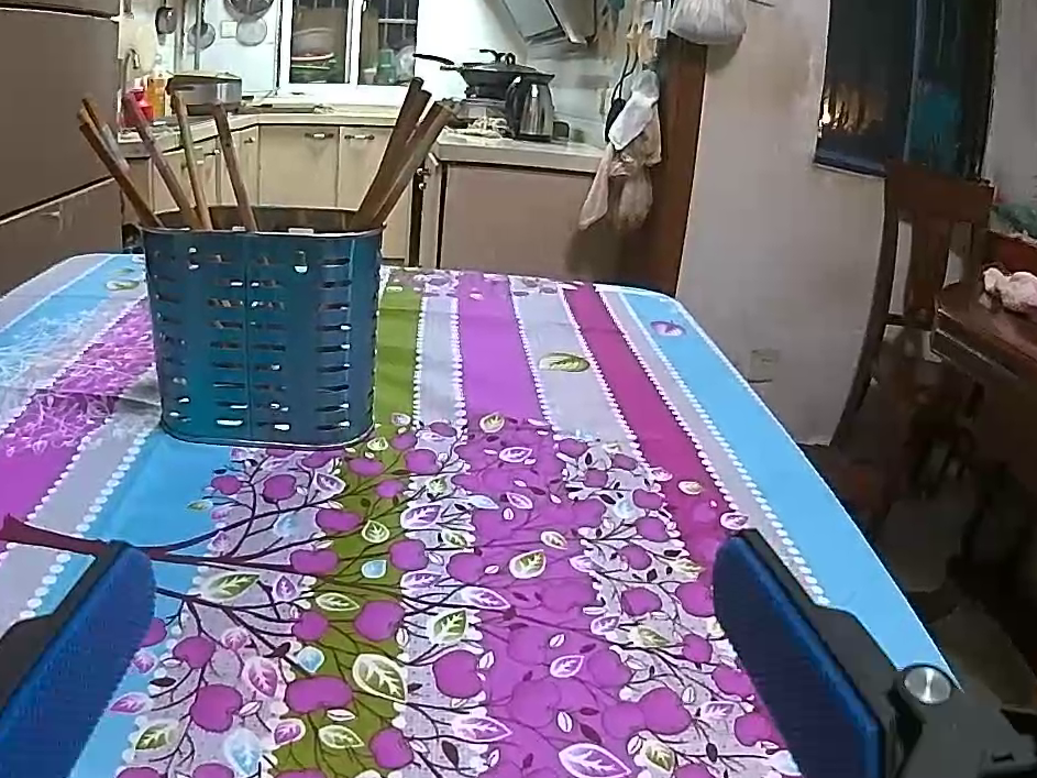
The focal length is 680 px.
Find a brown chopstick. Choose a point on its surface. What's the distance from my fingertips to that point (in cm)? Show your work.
Where the fingertips would meet: at (440, 547), depth ≈ 12.9 cm
Brown chopstick: at (440, 117), depth ≈ 36.1 cm
Forward = object depth - fingertip depth = 36.1 - 12.9 = 23.2 cm
Right of the fingertips ≈ 0.2 cm
Down from the fingertips ≈ -17.3 cm
Straight-line distance = sqrt(forward^2 + right^2 + down^2) = sqrt(23.2^2 + 0.2^2 + (-17.3)^2) = 28.9 cm
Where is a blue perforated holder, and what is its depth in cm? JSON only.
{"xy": [263, 325], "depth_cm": 39.5}
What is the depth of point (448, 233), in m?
1.81
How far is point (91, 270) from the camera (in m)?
0.74
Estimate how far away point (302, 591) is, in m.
0.31
